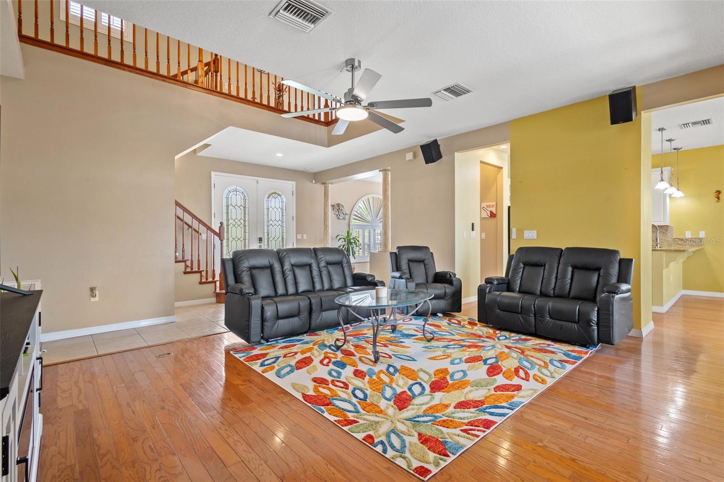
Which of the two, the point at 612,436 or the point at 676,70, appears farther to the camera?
the point at 676,70

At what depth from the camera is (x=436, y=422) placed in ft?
7.34

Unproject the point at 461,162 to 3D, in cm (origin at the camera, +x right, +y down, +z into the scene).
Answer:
(168, -134, 606)

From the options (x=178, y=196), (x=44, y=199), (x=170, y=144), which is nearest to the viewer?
(x=44, y=199)

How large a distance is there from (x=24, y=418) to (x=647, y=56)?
5.07 m

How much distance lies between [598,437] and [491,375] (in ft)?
3.08

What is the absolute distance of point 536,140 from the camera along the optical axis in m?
4.89

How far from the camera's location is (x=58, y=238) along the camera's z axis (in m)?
4.20

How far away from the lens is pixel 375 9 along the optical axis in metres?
2.68

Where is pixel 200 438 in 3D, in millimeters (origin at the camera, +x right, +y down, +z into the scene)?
(-952, 1163, 2109)

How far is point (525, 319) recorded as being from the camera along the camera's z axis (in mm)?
4004

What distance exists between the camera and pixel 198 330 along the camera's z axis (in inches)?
181

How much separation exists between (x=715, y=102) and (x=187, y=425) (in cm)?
671

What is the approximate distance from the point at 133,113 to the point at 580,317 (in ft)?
19.1

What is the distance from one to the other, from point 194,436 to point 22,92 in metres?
4.36

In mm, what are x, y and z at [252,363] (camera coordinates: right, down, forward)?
(-1018, 1136, 3326)

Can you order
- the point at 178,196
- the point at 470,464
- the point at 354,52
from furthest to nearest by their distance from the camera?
the point at 178,196 > the point at 354,52 > the point at 470,464

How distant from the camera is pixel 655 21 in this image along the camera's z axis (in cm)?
281

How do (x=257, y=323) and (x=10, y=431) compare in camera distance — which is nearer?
(x=10, y=431)

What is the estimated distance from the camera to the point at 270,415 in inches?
93.5

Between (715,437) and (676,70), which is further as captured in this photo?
(676,70)

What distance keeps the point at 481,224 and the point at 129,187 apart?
5.95m

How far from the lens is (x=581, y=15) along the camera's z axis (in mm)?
2732
